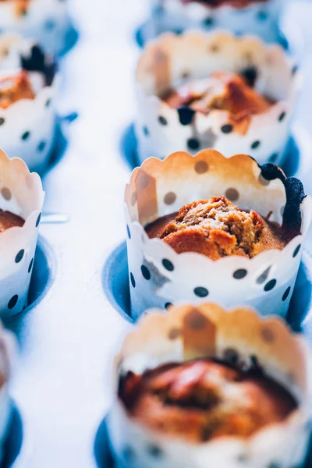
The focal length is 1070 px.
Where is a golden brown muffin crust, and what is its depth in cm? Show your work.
Position in the image: (205, 401)
Endpoints: (119, 396), (296, 404)
Apparent span = sqrt((296 - 119)^2 + (404 - 396)^2) = 177 px
Physical span: about 5.4 cm
Depth = focal length * physical span / apparent span = 1070 * 5.4 / 177 = 32.6 cm
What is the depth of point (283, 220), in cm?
40.7
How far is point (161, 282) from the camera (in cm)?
37.9
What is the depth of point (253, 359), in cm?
34.3
